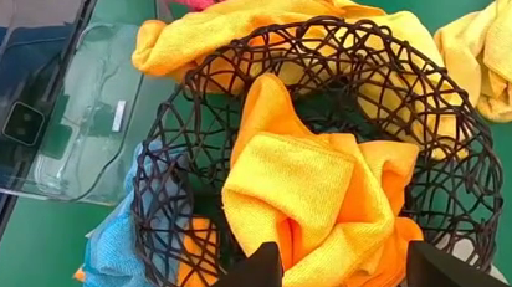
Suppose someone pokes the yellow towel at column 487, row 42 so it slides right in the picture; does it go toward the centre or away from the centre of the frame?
away from the centre
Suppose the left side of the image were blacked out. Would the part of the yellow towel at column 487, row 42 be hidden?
no
